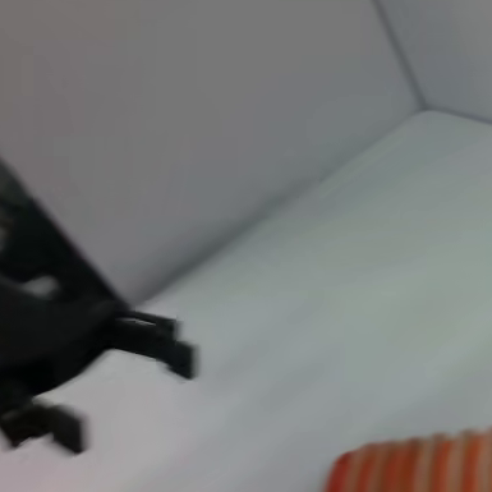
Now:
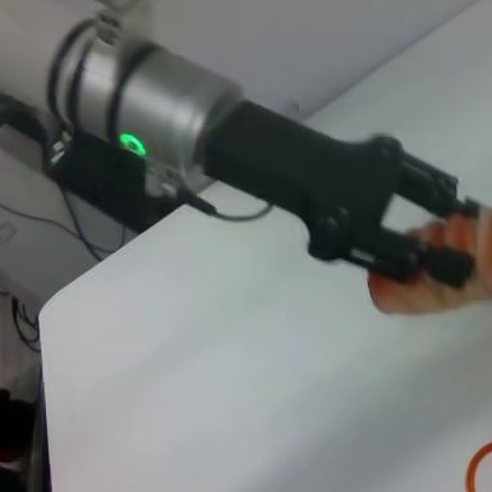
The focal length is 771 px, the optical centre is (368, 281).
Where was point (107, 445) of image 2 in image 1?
out of view
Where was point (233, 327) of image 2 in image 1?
[167, 473]
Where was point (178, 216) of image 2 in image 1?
hidden
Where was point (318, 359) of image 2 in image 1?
out of view
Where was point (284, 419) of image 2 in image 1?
out of view
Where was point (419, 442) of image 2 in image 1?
out of view
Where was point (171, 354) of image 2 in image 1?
out of view
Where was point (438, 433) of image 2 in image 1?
out of view
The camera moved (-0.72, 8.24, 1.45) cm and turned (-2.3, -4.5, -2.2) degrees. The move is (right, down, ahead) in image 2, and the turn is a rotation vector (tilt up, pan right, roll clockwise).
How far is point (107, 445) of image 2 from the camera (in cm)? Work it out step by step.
Match in image 1: out of view, so can't triangulate
Estimated depth ≈ 56.1 cm
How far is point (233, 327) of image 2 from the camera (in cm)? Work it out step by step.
Match in image 1: (167, 473)
Lens distortion: small
Without the rotation = (167, 473) rotated by (2.3, 4.5, 2.2) degrees = (226, 431)
Disparity in y = 431 - 327 = 104 px
Pixels from centre = 431 - 281 = 150 px
Depth = (focal length · move down - pixels from centre · move ahead) / disparity = (771 · 8.24 - 150 · 1.45) / 104 = (6353.04 - 217.5) / 104 = 6135.54 / 104 = 59.0 cm
